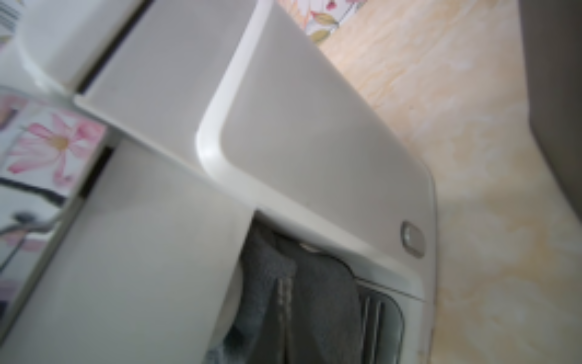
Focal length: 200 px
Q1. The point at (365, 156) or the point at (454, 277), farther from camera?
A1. the point at (454, 277)

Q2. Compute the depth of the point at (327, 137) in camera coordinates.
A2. 10.6 centimetres

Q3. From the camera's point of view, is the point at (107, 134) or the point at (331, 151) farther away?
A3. the point at (331, 151)

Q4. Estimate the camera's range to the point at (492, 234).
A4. 14.3 centimetres

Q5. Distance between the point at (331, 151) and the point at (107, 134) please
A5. 9.2 centimetres

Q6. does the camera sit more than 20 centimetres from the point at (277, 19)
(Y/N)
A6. N

